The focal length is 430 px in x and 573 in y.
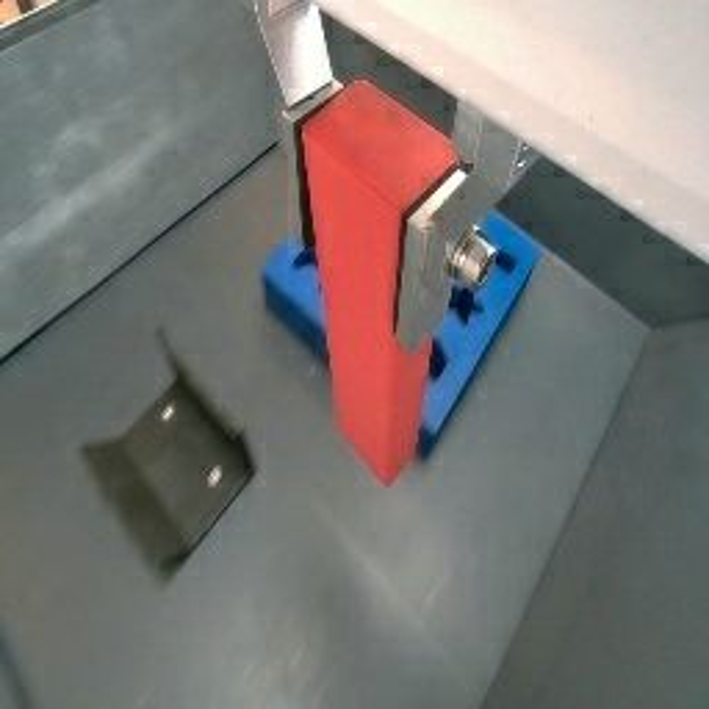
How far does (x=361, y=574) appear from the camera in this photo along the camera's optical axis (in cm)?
39.3

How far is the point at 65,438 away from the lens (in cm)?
43.8

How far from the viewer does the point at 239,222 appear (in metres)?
0.57

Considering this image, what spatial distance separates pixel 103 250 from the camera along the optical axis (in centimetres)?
51.5

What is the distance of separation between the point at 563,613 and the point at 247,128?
1.868 ft

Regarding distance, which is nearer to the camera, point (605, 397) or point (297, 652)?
point (297, 652)

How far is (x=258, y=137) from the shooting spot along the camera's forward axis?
61.4 centimetres

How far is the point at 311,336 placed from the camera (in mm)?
471

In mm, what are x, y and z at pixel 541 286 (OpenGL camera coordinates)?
(243, 63, -537)

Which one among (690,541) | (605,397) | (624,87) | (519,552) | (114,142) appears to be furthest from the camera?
(114,142)

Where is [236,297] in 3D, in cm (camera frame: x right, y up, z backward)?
(-13.1, 5.1, -51.7)

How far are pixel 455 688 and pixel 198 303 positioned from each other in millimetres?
400

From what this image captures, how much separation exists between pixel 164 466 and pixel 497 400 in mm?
349

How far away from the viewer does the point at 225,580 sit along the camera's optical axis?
388 millimetres

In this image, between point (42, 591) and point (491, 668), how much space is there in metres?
0.40

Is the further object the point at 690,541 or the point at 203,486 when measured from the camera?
the point at 203,486

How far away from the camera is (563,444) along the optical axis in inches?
17.73

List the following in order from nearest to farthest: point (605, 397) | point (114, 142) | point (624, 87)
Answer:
point (624, 87) → point (605, 397) → point (114, 142)

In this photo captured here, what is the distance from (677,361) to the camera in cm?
45.5

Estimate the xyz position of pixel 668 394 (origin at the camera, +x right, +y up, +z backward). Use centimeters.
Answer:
(32.7, -3.1, -43.4)

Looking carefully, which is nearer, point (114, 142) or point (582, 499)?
point (582, 499)

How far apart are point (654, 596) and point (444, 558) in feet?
0.53

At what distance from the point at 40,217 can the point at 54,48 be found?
14.5 centimetres
